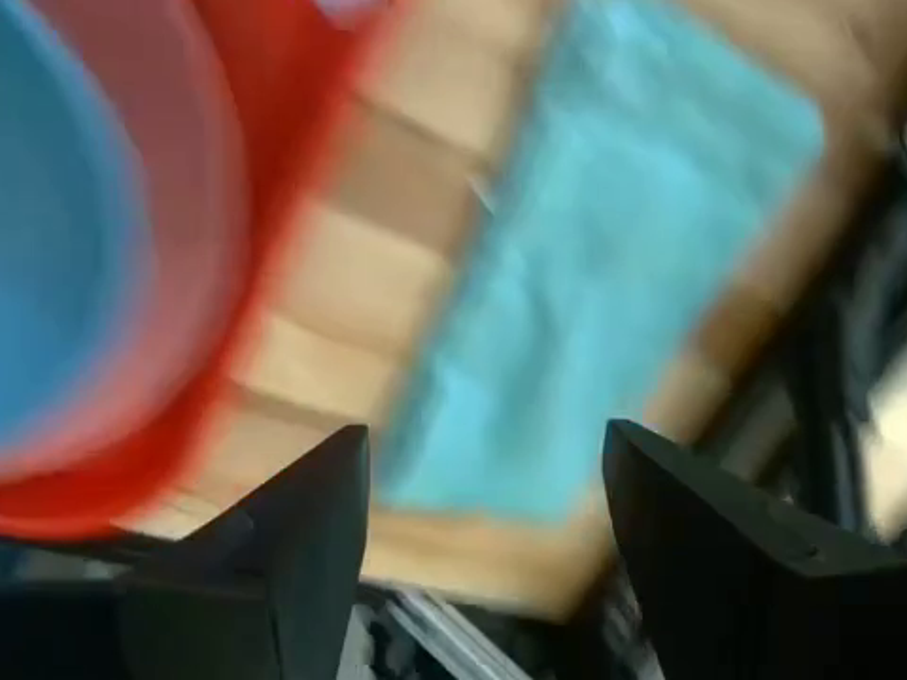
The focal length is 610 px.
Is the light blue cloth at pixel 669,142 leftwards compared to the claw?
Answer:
no
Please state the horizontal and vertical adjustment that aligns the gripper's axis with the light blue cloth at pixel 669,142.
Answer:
right 89 millimetres, up 44 millimetres
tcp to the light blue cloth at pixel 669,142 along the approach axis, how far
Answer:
167 millimetres
